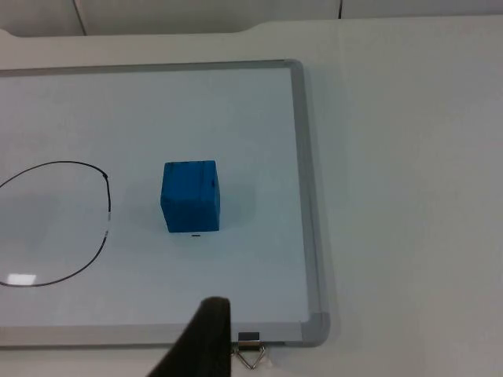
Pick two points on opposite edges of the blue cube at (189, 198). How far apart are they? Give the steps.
Actual size ≈ 6.7 cm
Edge pixels: (188, 161), (191, 232)
Size in pixels = √((191 − 188)² + (232 − 161)²) = 71 px
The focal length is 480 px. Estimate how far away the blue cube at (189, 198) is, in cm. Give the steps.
Distance from the camera = focal length × actual size ÷ size in pixels = 480 × 6.7 ÷ 71 = 45.3 cm
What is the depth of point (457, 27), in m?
0.667
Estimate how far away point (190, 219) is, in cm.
44.4
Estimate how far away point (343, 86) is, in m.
0.601
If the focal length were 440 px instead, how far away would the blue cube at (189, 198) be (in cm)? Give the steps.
Distance from the camera = focal length × actual size ÷ size in pixels = 440 × 6.7 ÷ 71 = 41.5 cm
